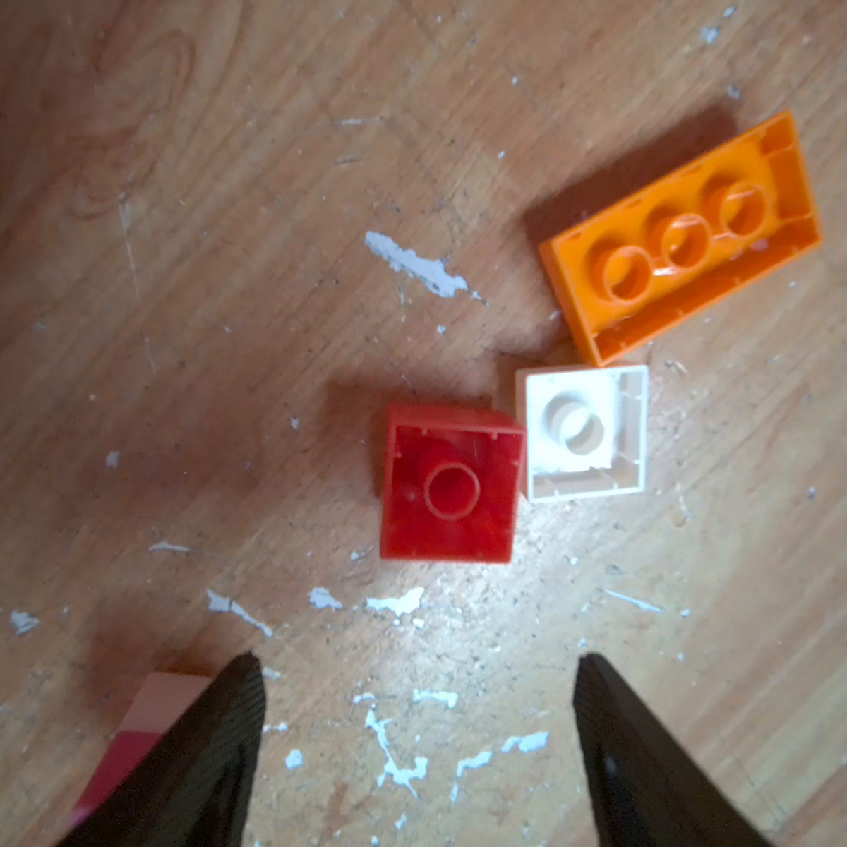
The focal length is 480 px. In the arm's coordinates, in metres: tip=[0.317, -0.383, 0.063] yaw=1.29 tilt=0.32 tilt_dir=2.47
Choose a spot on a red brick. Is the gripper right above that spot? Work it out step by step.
Red brick: at (449, 485)
Where the gripper would land: (398, 572)
Offset right in the image: about 0.010 m
Offset up in the image: about 0.030 m
Image right, in the arm's axes = (cos(yaw), sin(yaw)) = (cos(1.29), sin(1.29)) = (0.277, 0.961)
Image up, in the arm's axes = (-sin(yaw), cos(yaw)) = (-0.961, 0.277)
Move = offset right * image right + offset up * image up = 0.010 * (0.277, 0.961) + 0.030 * (-0.961, 0.277) = (-0.026, 0.018) m
Target = tip + move = (0.317, -0.383) + (-0.026, 0.018) = (0.291, -0.365) m
Length of the move = sqrt((-0.026)^2 + 0.018^2) = 0.032 m
Lined up (within 0.02 m)? 0.032 >= 0.02, so no
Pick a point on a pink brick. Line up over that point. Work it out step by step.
Pink brick: at (164, 704)
Where the gripper would land: (398, 572)
Offset right in the image: about -0.064 m
Offset up in the image: about -0.028 m
Image right, in the arm's axes = (cos(yaw), sin(yaw)) = (cos(1.29), sin(1.29)) = (0.277, 0.961)
Image up, in the arm's axes = (-sin(yaw), cos(yaw)) = (-0.961, 0.277)
Move = offset right * image right + offset up * image up = -0.064 * (0.277, 0.961) + (-0.028) * (-0.961, 0.277) = (0.009, -0.069) m
Target = tip + move = (0.317, -0.383) + (0.009, -0.069) = (0.326, -0.452) m
Length of the move = sqrt(0.009^2 + (-0.069)^2) = 0.070 m
Already lined up (within 0.02 m)? 0.070 >= 0.02, so no
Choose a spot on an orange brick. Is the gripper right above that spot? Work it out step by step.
Orange brick: at (682, 234)
Where the gripper would land: (398, 572)
Offset right in the image: about 0.072 m
Offset up in the image: about 0.085 m
Image right, in the arm's axes = (cos(yaw), sin(yaw)) = (cos(1.29), sin(1.29)) = (0.277, 0.961)
Image up, in the arm's axes = (-sin(yaw), cos(yaw)) = (-0.961, 0.277)
Move = offset right * image right + offset up * image up = 0.072 * (0.277, 0.961) + 0.085 * (-0.961, 0.277) = (-0.062, 0.093) m
Target = tip + move = (0.317, -0.383) + (-0.062, 0.093) = (0.255, -0.290) m
Length of the move = sqrt((-0.062)^2 + 0.093^2) = 0.112 m
Lined up (within 0.02 m)? 0.112 >= 0.02, so no
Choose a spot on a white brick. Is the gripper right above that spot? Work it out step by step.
White brick: at (584, 432)
Where the gripper would land: (398, 572)
Offset right in the image: about 0.048 m
Offset up in the image: about 0.038 m
Image right, in the arm's axes = (cos(yaw), sin(yaw)) = (cos(1.29), sin(1.29)) = (0.277, 0.961)
Image up, in the arm's axes = (-sin(yaw), cos(yaw)) = (-0.961, 0.277)
Move = offset right * image right + offset up * image up = 0.048 * (0.277, 0.961) + 0.038 * (-0.961, 0.277) = (-0.023, 0.057) m
Target = tip + move = (0.317, -0.383) + (-0.023, 0.057) = (0.294, -0.326) m
Length of the move = sqrt((-0.023)^2 + 0.057^2) = 0.061 m
Lined up (within 0.02 m)? 0.061 >= 0.02, so no
